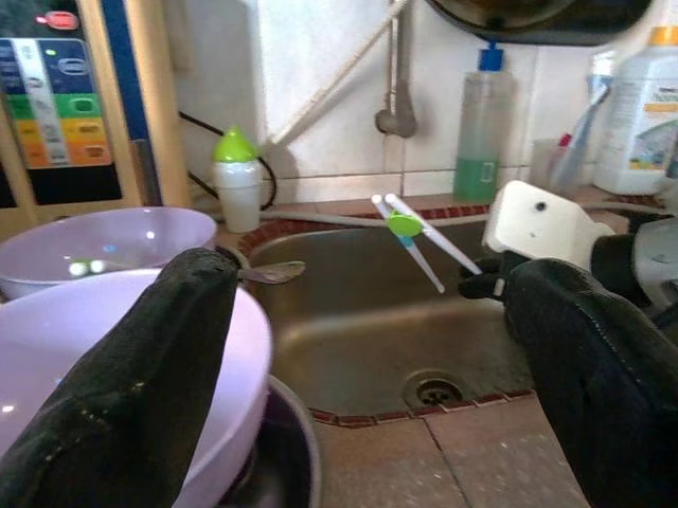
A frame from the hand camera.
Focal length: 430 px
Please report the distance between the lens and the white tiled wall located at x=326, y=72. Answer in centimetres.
~54.4 cm
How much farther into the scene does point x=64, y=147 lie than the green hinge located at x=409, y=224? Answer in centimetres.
~5.7 cm
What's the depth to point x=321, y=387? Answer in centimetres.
~48.3 cm
